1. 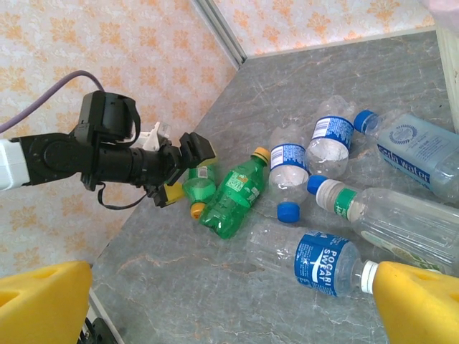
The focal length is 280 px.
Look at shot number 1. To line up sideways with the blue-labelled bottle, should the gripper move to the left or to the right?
right
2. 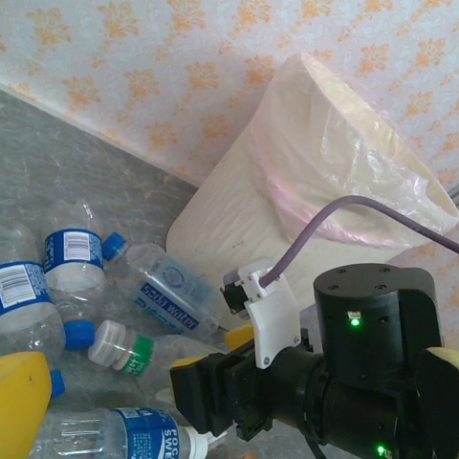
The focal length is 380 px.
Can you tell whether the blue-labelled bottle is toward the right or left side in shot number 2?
left
